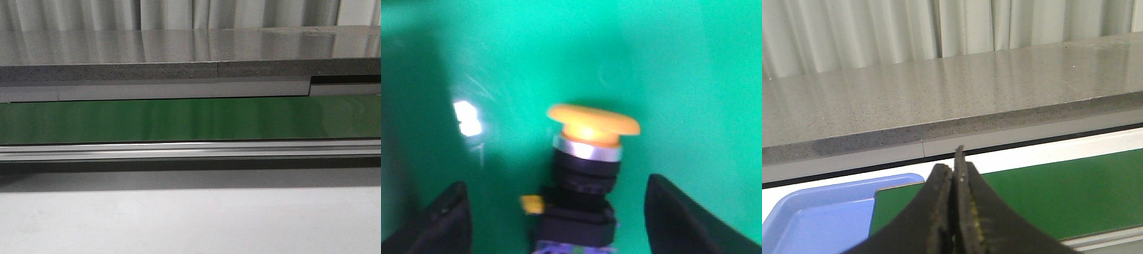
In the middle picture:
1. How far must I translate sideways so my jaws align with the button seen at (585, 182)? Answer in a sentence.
The side-to-side move that centers the gripper on the button seen at (585, 182) is 0.9 centimeters right.
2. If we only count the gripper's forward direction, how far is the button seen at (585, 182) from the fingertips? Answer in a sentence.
The fingertips would draw even with the button seen at (585, 182) after a forward move of 2.6 centimeters.
